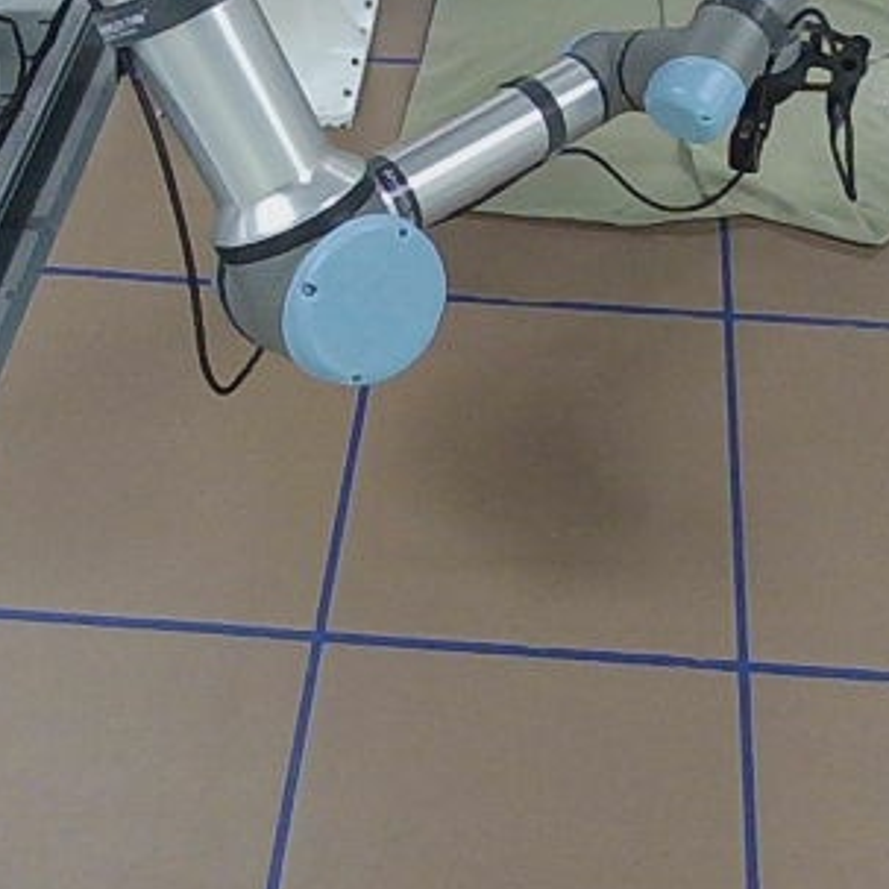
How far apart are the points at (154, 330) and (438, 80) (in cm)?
50.2
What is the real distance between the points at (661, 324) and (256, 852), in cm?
66.5
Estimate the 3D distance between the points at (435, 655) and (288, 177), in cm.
51.8
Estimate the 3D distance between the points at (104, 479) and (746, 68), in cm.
75.0
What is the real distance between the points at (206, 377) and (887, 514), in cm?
73.1
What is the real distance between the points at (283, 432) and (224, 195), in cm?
50.2
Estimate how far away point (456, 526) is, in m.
1.085
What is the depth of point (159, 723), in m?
0.973
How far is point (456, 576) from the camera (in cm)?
105.7
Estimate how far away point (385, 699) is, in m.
0.985
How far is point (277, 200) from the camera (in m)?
0.683
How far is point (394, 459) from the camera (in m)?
1.126
